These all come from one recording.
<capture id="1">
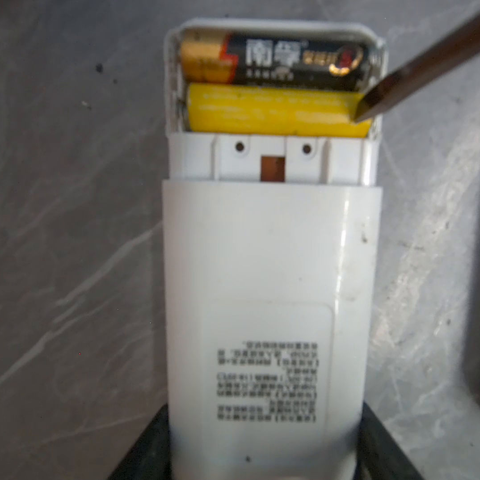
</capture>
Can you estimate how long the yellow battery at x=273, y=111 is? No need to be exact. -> Measured end to end, the yellow battery at x=273, y=111 is approximately 4 cm.
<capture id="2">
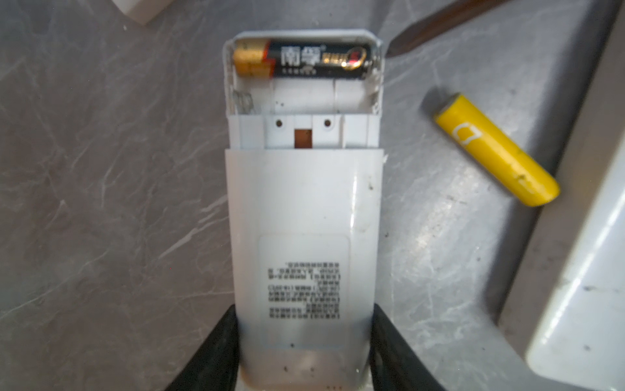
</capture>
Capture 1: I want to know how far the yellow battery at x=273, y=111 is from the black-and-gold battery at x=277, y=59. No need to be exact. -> Taking depth into account, the yellow battery at x=273, y=111 and the black-and-gold battery at x=277, y=59 are 1 cm apart.
